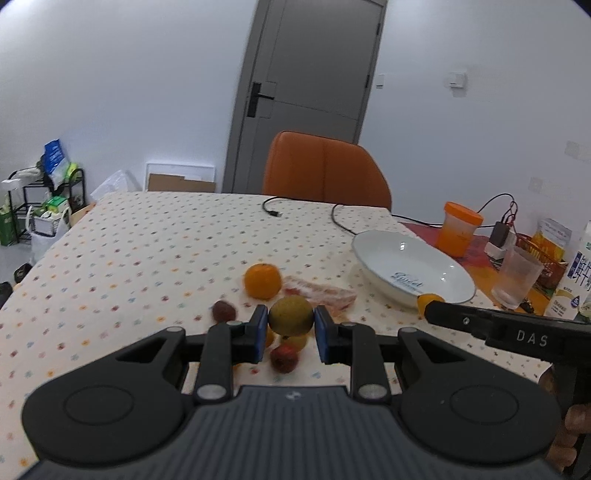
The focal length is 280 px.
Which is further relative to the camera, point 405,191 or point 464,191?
point 405,191

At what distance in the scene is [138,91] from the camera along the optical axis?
1.310 meters

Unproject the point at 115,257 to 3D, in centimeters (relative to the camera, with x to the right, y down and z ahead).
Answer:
(-23.1, 1.4, 30.4)

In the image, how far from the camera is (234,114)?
1.555 metres

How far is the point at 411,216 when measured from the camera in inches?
52.69

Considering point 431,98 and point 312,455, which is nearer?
point 312,455

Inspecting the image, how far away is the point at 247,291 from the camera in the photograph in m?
0.296

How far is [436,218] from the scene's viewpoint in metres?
1.178

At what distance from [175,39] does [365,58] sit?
1279 mm

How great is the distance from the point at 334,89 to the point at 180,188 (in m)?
1.207

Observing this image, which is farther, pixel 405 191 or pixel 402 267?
pixel 405 191

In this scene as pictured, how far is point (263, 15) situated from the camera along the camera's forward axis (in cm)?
126.9

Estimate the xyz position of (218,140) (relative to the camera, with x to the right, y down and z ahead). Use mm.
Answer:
(-481, -678, 1623)

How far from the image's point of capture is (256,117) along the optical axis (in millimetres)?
1599

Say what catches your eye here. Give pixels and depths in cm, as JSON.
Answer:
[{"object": "small red fruit", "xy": [283, 359], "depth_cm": 21.1}, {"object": "table", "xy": [147, 251], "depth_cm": 33.6}, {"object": "white bowl", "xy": [413, 271], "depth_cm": 42.9}]

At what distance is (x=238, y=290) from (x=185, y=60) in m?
1.670

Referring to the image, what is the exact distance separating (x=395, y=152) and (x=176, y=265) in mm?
1472

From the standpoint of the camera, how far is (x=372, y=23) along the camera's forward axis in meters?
1.427
